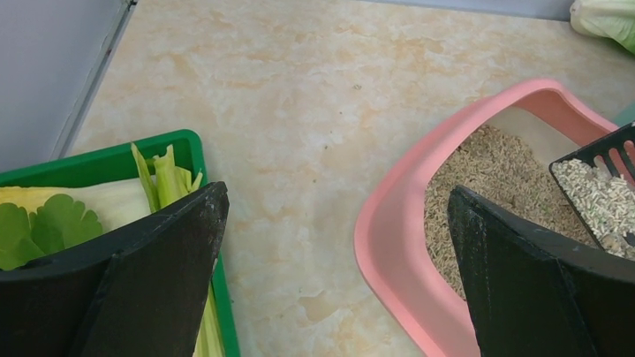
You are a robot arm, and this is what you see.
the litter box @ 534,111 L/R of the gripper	Right.
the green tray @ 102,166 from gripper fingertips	35.9 cm.
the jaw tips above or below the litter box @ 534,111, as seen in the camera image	Below.
